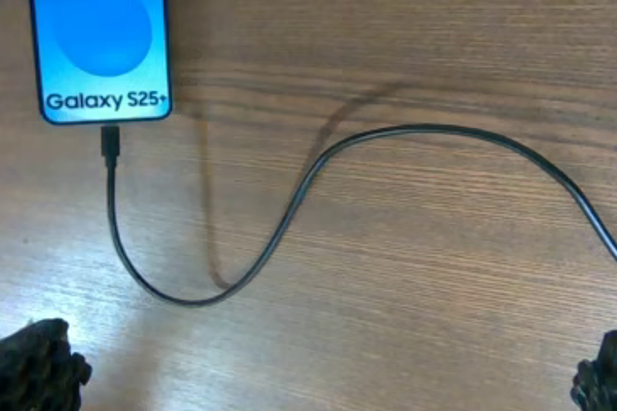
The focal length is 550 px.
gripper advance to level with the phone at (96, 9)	10.0 in
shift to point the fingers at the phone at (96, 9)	5.7 in to the left; 0.6 in up
